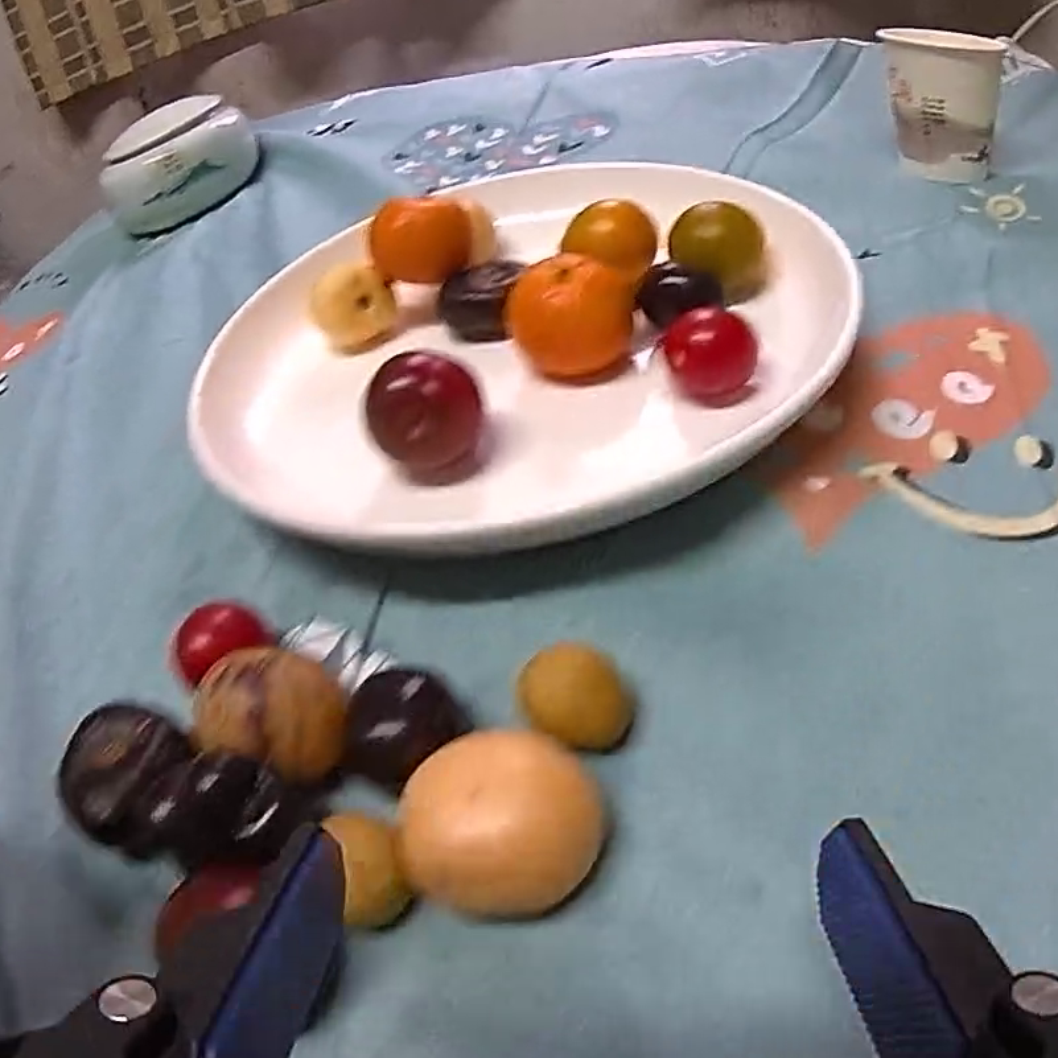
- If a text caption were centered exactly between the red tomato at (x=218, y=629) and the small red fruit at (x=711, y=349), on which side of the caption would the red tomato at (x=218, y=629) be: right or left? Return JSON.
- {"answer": "left"}
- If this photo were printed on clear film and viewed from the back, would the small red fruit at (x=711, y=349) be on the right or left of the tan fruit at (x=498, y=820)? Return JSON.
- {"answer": "left"}
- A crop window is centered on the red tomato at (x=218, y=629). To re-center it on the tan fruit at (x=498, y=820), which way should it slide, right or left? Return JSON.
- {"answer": "right"}
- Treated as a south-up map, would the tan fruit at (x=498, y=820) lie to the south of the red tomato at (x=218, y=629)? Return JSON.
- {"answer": "no"}
